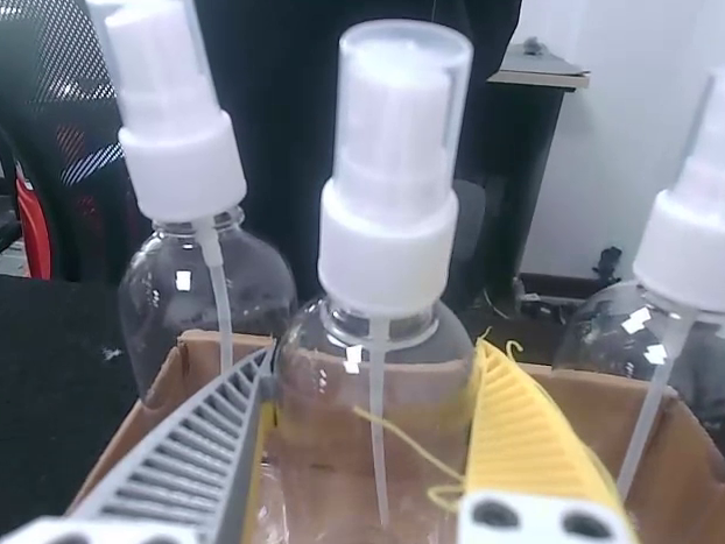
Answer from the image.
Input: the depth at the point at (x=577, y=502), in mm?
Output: It's 80 mm away.
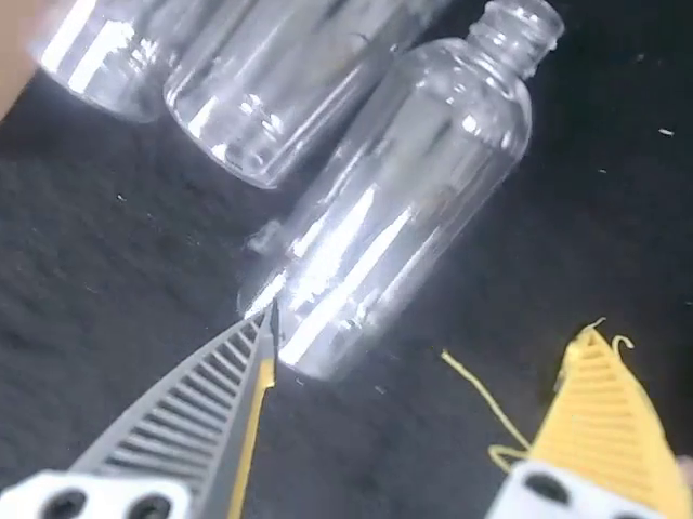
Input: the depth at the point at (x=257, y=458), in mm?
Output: It's 202 mm away.
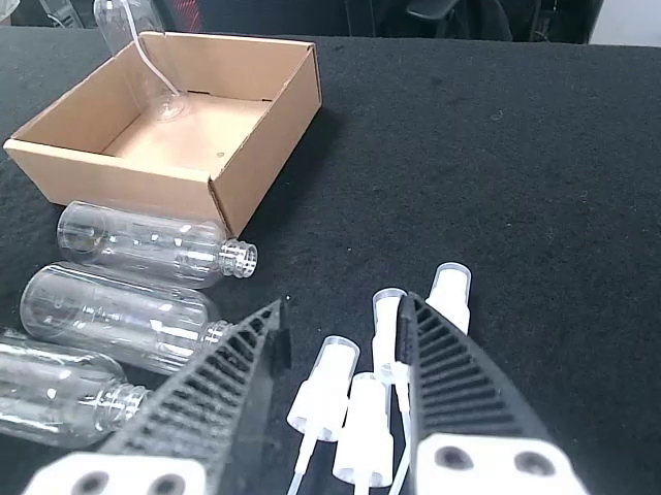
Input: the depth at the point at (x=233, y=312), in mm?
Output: It's 241 mm away.
